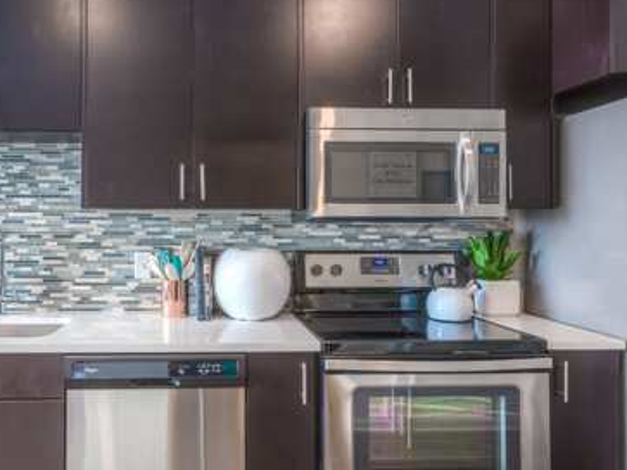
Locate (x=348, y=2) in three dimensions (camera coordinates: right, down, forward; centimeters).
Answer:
(11, -82, 209)

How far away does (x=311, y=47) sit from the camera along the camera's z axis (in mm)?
2070

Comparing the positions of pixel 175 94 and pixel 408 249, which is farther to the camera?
pixel 408 249

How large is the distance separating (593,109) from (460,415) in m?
1.10

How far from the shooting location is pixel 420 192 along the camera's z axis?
6.95 ft

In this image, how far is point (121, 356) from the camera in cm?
169

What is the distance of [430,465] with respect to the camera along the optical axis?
5.97 ft

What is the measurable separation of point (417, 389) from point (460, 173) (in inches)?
30.0

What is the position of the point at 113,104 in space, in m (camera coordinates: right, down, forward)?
(-0.70, -0.46, 1.96)

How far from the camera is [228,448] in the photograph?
5.70 feet

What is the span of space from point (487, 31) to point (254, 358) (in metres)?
1.42

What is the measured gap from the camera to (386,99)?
2.11 metres

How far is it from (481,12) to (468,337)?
1146 millimetres

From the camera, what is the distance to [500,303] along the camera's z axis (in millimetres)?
2342

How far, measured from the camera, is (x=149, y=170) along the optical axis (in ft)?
6.50

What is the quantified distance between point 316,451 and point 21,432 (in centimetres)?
88

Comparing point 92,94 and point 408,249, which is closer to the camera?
point 92,94

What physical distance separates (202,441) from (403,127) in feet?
4.05

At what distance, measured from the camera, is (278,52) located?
2050 millimetres

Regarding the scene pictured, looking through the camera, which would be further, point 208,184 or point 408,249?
point 408,249

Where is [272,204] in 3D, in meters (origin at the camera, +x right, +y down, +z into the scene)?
(-0.15, -0.11, 2.06)
